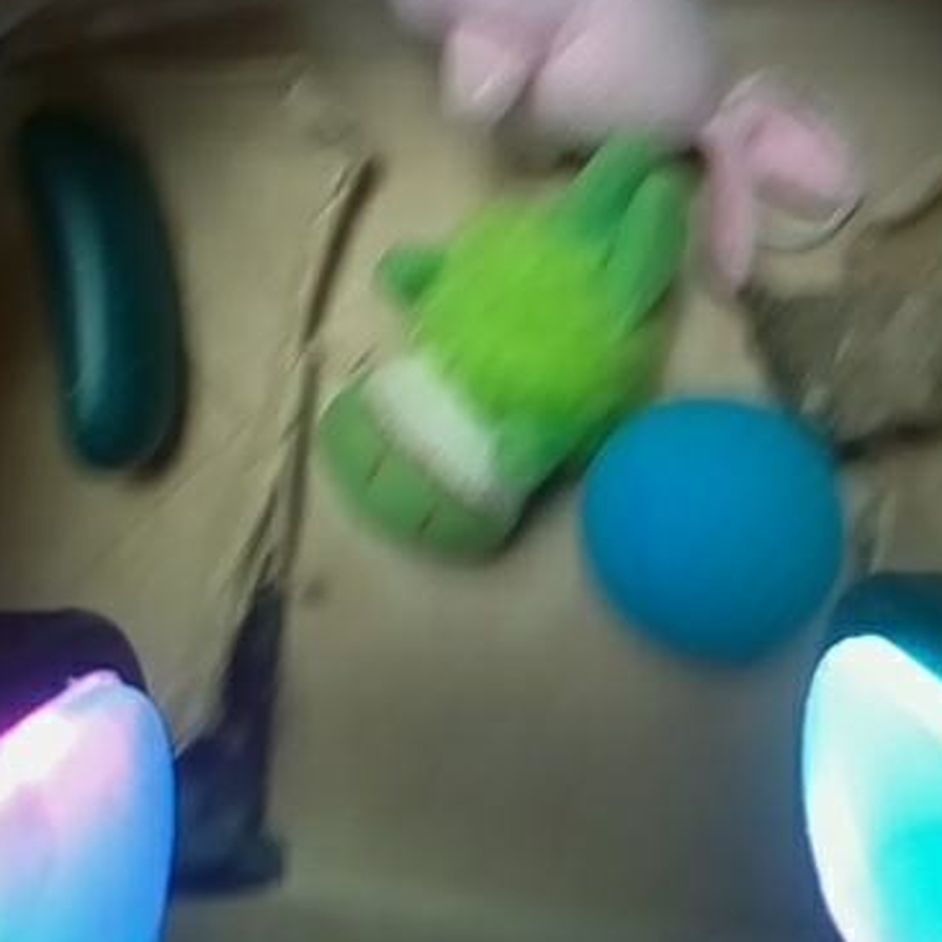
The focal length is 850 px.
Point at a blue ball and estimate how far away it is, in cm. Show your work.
Location: (711, 523)
Endpoints: (712, 400), (712, 665)
Apparent size = 665 - 400 = 265 px
True size: about 4.0 cm
Distance from the camera = focal length * true size / apparent size = 850 * 4.0 / 265 = 12.8 cm
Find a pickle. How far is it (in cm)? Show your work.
Location: (101, 292)
Endpoints: (78, 111), (139, 468)
Apparent size = sqrt((139 - 78)^2 + (468 - 111)^2) = 362 px
True size: about 7.3 cm
Distance from the camera = focal length * true size / apparent size = 850 * 7.3 / 362 = 17.1 cm
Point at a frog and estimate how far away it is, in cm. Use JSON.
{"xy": [508, 346], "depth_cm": 13.5}
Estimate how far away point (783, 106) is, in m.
0.155
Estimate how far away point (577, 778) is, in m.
0.154
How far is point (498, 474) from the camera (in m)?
0.133
